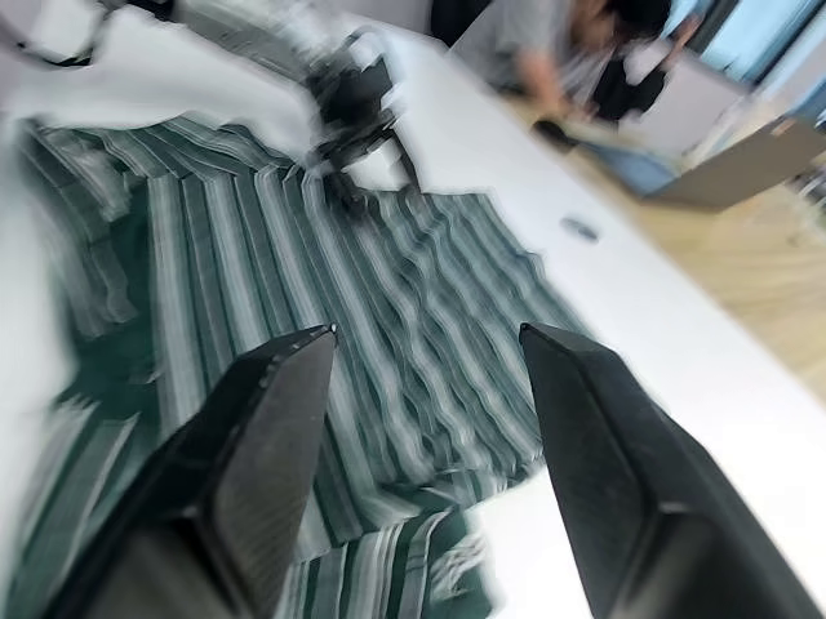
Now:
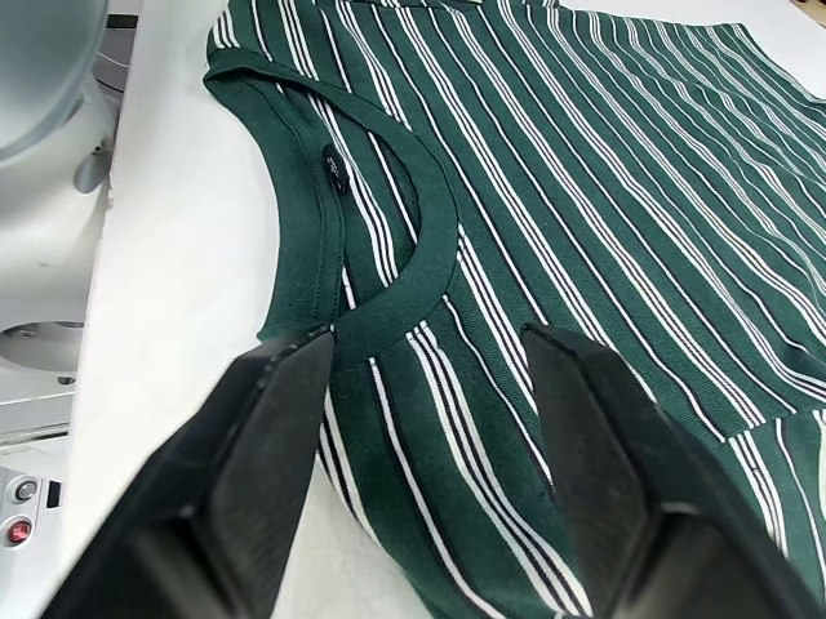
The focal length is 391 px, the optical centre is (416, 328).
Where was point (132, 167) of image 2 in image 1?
out of view
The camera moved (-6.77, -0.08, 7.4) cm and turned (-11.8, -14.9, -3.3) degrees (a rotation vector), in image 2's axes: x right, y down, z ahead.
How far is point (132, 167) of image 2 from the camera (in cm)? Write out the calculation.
In image 1: out of view, so can't triangulate
Depth by eye ≈ 16.5 cm
